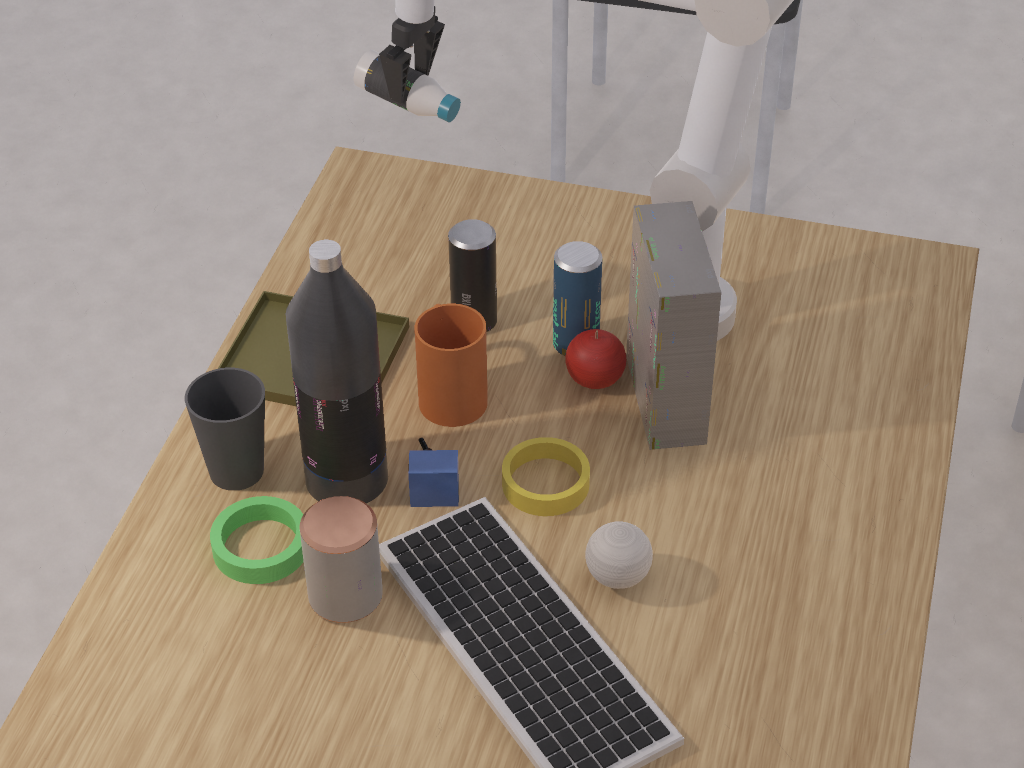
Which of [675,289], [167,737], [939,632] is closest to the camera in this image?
[167,737]

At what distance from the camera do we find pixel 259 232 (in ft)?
11.215

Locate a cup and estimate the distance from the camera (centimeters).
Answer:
(233,438), 187.6 centimeters

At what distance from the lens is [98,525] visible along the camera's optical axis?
2884 millimetres

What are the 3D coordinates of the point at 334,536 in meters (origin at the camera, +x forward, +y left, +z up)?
(1.745, 0.168, -0.145)

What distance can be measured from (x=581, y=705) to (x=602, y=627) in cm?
11.1

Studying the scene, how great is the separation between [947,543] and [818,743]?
1.212m

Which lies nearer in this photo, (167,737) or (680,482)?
(167,737)

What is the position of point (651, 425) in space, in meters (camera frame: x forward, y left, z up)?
(1.956, -0.148, -0.044)

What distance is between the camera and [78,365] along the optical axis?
3155 millimetres

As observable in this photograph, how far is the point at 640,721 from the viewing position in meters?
1.702

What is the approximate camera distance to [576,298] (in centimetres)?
202.2

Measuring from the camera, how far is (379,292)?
2.175 meters

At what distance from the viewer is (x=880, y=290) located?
217.3 centimetres

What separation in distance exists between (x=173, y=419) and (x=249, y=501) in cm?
119.8

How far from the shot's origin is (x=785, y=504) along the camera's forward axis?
192.2cm

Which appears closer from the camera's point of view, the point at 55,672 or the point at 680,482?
the point at 55,672

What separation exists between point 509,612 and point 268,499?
0.288 meters
